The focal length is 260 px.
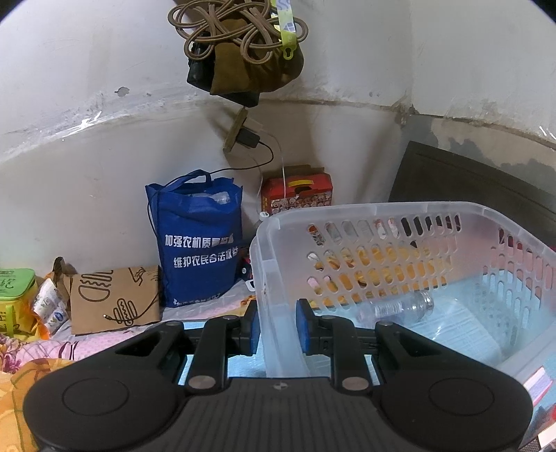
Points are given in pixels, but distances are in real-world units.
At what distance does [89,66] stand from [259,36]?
1.539 ft

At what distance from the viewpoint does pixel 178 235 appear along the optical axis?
64.9cm

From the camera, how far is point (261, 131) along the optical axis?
766mm

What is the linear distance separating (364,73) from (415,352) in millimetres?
1092

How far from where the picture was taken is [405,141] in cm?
109.3

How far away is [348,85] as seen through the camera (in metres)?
0.828

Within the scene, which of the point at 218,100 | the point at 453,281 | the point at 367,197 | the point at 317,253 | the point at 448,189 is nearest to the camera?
the point at 317,253

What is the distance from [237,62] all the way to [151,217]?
50.1 cm

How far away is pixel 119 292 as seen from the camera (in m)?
0.679

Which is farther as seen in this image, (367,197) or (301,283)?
(367,197)

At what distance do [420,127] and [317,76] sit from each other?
0.600m

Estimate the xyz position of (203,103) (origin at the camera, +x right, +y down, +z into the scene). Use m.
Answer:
(-0.214, -0.410, 0.645)

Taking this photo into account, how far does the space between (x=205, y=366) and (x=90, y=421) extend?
3.7 cm

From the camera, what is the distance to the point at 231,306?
741 millimetres

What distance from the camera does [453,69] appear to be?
0.728 m

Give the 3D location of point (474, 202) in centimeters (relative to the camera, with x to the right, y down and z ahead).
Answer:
(78.2, -17.3, 79.8)

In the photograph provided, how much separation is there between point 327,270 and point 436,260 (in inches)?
5.44

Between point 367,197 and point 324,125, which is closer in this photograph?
point 324,125

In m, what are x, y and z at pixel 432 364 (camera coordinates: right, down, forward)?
(0.046, 0.035, 0.061)

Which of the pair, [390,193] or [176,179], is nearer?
[176,179]

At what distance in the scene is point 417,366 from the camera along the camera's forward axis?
61 millimetres

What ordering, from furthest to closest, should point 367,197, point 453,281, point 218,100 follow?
point 367,197 → point 218,100 → point 453,281

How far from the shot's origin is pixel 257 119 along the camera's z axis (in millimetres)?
751
